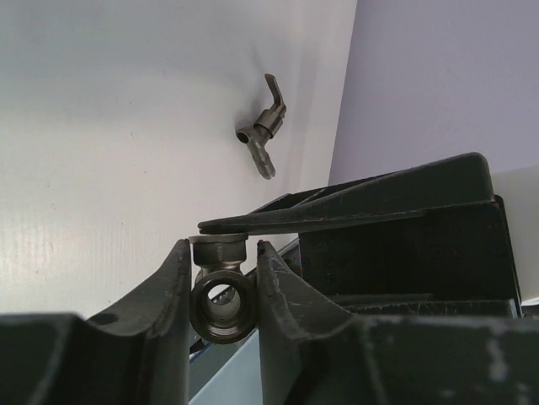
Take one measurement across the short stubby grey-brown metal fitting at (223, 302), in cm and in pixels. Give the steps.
Real size: about 4.0 cm
Opposite edges: (223, 234), (223, 343)
Apparent size = 343 - 234 = 109 px
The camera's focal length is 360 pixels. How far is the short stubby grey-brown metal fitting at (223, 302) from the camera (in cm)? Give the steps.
Depth = focal length * real size / apparent size = 360 * 4.0 / 109 = 13.2 cm
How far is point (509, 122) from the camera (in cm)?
68.8
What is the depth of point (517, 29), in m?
0.655
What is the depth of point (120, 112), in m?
0.267
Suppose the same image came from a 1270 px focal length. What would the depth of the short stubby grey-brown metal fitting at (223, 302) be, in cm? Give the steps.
Depth = focal length * real size / apparent size = 1270 * 4.0 / 109 = 46.6 cm
